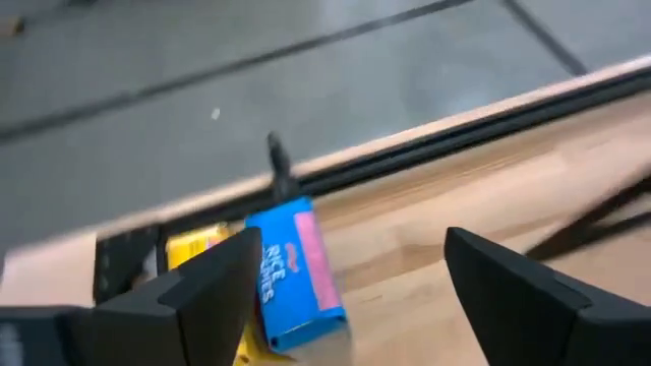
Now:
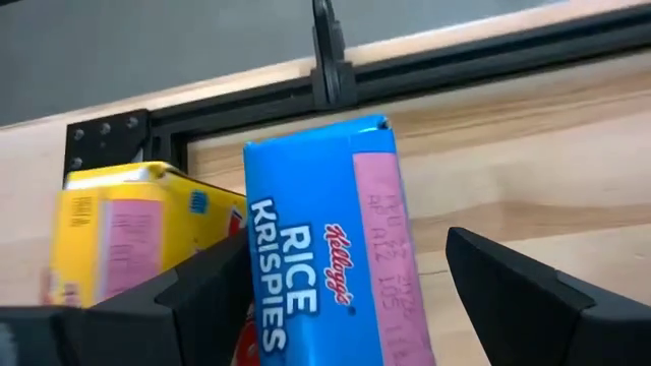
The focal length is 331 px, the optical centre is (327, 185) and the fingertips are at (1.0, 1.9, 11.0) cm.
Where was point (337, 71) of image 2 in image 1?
[286, 181]
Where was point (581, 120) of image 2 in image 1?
[437, 192]
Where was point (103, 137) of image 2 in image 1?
[127, 244]
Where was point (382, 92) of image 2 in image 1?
[318, 189]
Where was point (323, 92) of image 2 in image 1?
[279, 193]
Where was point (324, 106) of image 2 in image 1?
[280, 200]
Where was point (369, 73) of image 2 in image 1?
[305, 181]
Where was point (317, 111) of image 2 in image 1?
[276, 204]
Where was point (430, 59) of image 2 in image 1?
[341, 168]
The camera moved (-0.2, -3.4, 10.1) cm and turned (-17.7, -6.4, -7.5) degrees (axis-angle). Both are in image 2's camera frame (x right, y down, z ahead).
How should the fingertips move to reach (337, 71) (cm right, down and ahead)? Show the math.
In image 1: (286, 181)
Lens distortion: small
Corrected for the turn = (286, 181) rotated by (17.7, 6.4, 7.5) degrees = (330, 72)
Shift in x = 330 - 337 = -7 px, too small to triangulate
Depth ≈ 18.9 cm
Right of the camera = (x - centre x) * depth / focal length = (337 - 327) * 18.9 / 331 = 0.6 cm
Down from the camera = (y - centre y) * depth / focal length = (71 - 185) * 18.9 / 331 = -6.5 cm
Offset = (right, down, depth) - fingertips = (0.6, -6.5, 18.9) - (1.0, 1.9, 11.0) = (-0.4, -8.4, 7.9) cm
Is that point where the fingertips would close? no
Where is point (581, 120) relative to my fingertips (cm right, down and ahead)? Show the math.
In image 1: (437, 192)
Lens distortion: small
Corrected for the turn = (437, 192) rotated by (17.7, 6.4, 7.5) degrees = (490, 104)
Shift in x = 490 - 581 = -91 px
Pixels from centre = 490 - 327 = 163 px
Depth = (focal length * move right - pixels from centre * move ahead) / shift = (331 * (-0.2) - 163 * 10.1) / (-91) = (-66.2 - 1646.3) / (-91) = -1712.5 / (-91) = 18.8 cm
Right of the camera ≈ 14.6 cm
Down from the camera ≈ -3.8 cm
Offset = (right, down, depth) - fingertips = (14.6, -3.8, 18.8) - (1.0, 1.9, 11.0) = (13.6, -5.7, 7.8) cm
Is that point where the fingertips would close? no
